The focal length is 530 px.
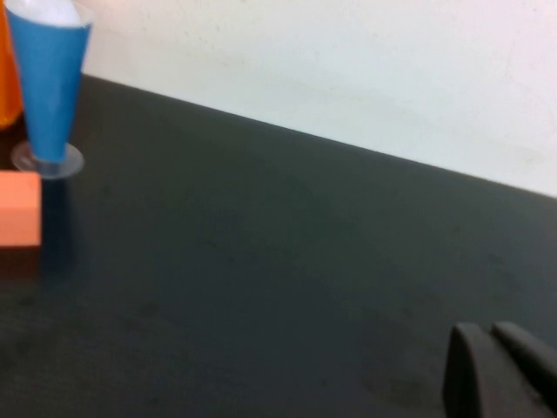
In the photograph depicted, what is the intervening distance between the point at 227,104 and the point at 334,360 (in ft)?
1.06

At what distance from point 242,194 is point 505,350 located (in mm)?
385

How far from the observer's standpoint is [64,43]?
356 millimetres

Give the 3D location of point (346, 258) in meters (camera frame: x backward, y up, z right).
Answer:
(-0.451, -0.032, 0.060)

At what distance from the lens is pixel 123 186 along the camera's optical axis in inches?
17.02

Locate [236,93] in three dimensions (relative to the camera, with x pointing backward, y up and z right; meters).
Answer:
(-0.570, 0.137, -0.044)

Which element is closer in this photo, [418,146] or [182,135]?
[182,135]

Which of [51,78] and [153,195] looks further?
[153,195]

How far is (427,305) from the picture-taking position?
1.441 ft

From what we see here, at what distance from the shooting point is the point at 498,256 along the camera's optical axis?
1.733ft

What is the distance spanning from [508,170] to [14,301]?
55.6 cm

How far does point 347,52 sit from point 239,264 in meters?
0.27

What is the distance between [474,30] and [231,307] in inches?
14.75

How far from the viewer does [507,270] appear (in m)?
0.52

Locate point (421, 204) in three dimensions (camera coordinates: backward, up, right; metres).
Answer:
(-0.558, 0.017, 0.153)

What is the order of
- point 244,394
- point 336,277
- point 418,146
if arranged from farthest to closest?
point 418,146, point 336,277, point 244,394

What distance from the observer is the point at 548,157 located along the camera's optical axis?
63.3 centimetres

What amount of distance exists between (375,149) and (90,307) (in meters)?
0.39

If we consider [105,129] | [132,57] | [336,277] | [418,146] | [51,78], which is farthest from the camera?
[418,146]

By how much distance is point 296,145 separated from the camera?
57.0cm

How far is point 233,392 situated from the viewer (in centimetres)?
32.2

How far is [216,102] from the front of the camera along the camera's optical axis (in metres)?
0.58

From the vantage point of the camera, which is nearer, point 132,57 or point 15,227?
point 15,227
